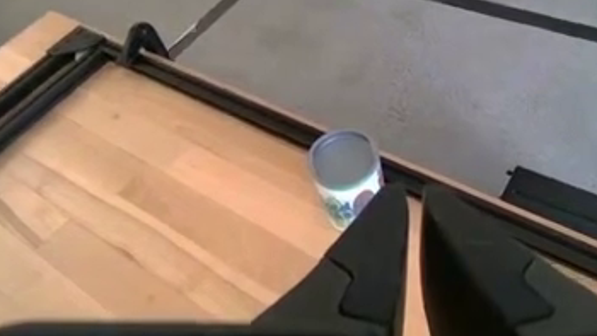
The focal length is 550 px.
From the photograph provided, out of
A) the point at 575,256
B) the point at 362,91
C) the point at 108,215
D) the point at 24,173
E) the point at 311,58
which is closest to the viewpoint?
the point at 575,256

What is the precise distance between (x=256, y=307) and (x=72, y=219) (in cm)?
24.8

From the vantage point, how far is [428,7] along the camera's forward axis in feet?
6.517

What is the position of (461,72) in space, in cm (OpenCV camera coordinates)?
(54.2, -31.7, 176.5)

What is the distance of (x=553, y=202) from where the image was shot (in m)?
0.865

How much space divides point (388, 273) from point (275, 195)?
0.521 meters

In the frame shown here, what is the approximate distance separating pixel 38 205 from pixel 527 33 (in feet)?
5.424

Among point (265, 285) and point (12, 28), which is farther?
point (12, 28)

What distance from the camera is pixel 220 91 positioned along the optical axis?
68.2 cm

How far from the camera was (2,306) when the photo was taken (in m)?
0.591

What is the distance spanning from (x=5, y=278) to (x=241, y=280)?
0.833 ft

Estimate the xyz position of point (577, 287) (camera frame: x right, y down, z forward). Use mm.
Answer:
(32, 14, 62)

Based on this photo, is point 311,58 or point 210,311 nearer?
point 210,311

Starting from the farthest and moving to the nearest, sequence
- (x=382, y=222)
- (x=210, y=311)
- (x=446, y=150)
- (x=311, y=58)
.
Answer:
(x=311, y=58) > (x=446, y=150) > (x=210, y=311) > (x=382, y=222)

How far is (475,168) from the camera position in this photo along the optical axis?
154.9 centimetres

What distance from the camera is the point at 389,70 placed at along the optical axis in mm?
1841

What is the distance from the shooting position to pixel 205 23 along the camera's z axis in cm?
222.8

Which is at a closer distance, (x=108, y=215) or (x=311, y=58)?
(x=108, y=215)

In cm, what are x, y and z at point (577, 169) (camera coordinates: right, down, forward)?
(77.9, 0.6, 146.8)

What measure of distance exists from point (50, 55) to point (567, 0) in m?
1.746

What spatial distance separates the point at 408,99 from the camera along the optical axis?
1753 mm

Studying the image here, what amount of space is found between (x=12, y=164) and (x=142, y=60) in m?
0.200

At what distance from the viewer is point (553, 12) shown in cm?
183.6
